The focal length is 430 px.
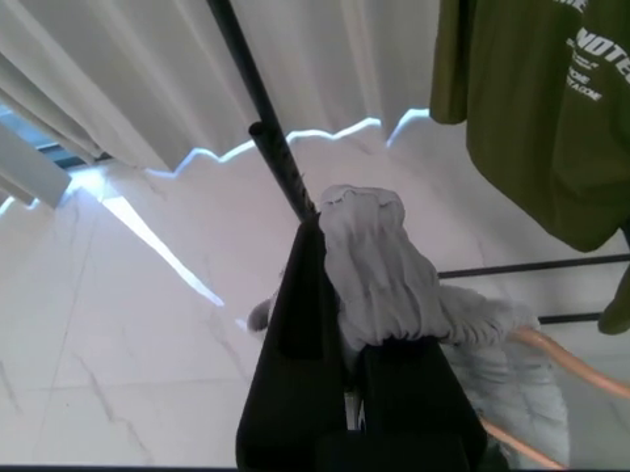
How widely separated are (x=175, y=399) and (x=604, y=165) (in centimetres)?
114.7

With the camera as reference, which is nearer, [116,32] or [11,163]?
[116,32]

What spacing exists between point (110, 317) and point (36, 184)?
0.637m

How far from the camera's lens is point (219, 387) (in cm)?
118.7

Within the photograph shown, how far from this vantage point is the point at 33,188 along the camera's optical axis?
1.562 m

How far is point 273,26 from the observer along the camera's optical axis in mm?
1159

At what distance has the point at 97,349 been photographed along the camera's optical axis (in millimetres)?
1329

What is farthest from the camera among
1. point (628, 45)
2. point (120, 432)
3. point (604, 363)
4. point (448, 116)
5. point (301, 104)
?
point (301, 104)

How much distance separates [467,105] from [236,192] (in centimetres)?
96.4

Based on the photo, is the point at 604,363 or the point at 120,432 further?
the point at 120,432

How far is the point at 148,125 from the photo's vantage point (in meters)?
1.431

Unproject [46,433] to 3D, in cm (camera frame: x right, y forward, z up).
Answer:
(-80.6, 123.4, -59.4)

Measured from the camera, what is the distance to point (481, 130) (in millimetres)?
683

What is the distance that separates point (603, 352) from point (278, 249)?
34.71 inches

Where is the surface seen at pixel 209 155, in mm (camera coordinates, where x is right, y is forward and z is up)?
(-396, 1592, 303)

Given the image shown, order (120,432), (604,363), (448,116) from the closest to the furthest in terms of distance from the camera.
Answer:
(448,116), (604,363), (120,432)

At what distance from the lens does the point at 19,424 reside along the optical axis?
1.273 m

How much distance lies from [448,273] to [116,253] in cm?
111.4

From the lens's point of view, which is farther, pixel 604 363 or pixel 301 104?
pixel 301 104

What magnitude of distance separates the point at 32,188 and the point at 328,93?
1.159 metres

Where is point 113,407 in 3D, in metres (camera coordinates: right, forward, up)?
(-0.594, 1.227, -0.507)

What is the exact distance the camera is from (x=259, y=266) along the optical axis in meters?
1.339

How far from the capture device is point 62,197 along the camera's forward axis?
5.496 ft
